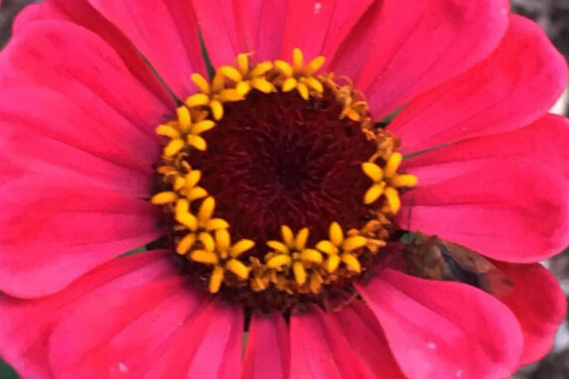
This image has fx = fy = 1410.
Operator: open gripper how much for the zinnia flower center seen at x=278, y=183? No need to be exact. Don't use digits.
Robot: Three centimetres.
